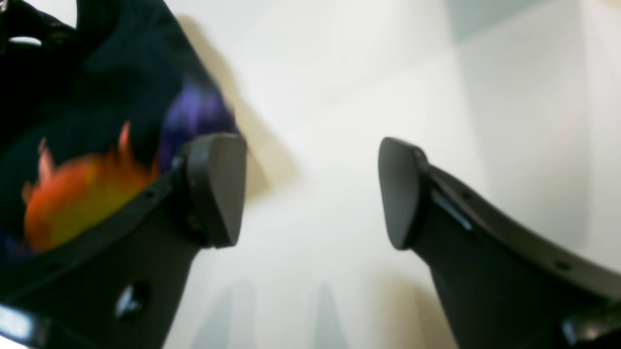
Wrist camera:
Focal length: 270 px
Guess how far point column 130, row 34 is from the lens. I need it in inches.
It's roughly 9.5 inches from the lens.
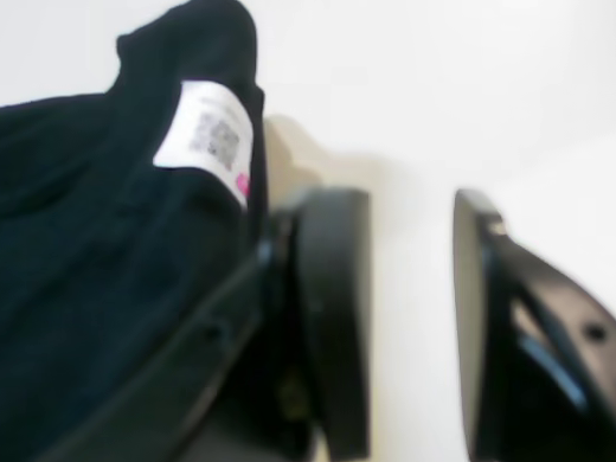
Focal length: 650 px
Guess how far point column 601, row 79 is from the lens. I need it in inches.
It's roughly 9.6 inches from the lens.
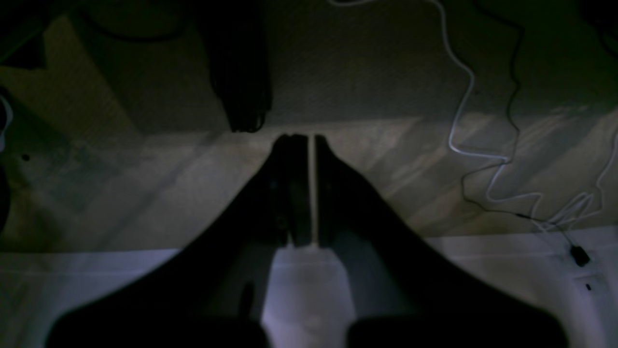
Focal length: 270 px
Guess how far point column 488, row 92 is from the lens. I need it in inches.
It's roughly 26.5 inches from the lens.
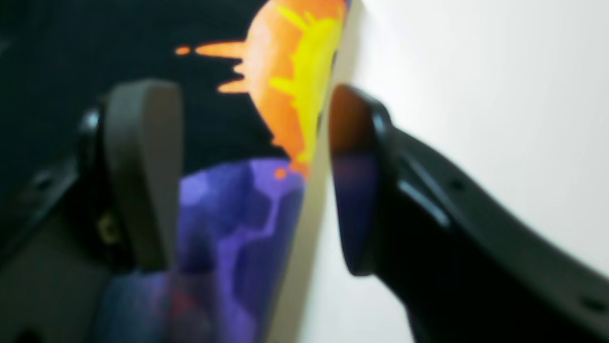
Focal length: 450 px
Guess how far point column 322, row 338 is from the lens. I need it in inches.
It's roughly 6.6 inches from the lens.
